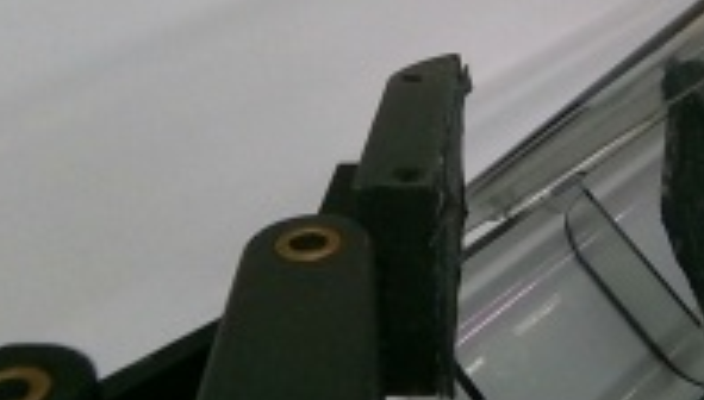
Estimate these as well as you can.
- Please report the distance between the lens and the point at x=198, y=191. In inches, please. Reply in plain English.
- About 8.3 inches.
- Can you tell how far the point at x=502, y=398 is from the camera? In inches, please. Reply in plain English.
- About 7.7 inches.
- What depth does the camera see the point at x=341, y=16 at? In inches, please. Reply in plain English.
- 9.4 inches or so.
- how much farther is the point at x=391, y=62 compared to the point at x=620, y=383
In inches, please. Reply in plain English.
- 1.3 inches farther.
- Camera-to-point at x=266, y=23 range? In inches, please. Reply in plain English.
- It's about 9.3 inches away.
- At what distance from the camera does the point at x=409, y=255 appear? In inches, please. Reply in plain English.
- Approximately 3.3 inches.
